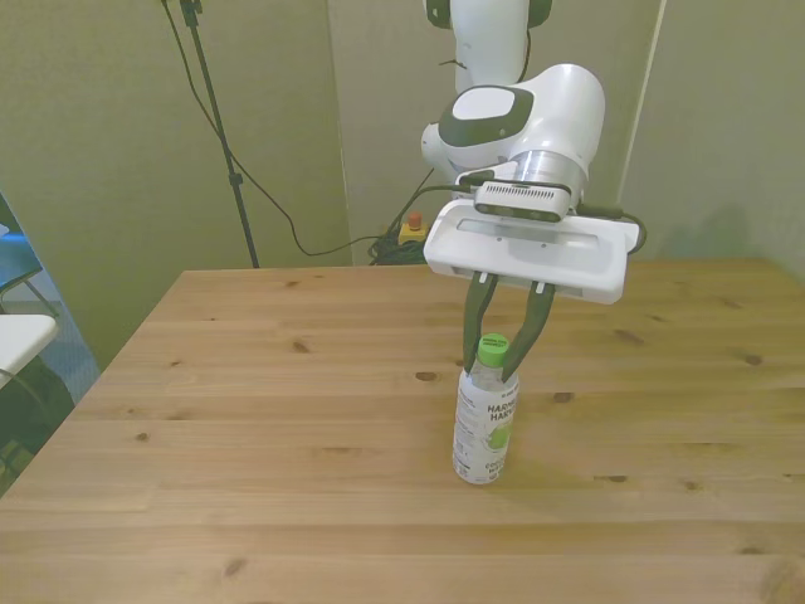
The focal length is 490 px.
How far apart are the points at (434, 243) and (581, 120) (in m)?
0.19
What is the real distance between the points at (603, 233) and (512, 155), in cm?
12.9
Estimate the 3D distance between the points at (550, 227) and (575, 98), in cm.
14.1
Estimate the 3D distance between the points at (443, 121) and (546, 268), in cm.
21.2
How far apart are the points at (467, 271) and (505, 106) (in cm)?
17.7
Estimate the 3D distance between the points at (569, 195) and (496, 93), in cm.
14.2
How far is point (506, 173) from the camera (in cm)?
50.2
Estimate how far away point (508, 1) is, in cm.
62.2
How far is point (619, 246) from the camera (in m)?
0.45
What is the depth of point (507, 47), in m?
0.65
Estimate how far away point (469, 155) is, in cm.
54.5
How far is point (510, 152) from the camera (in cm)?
52.5
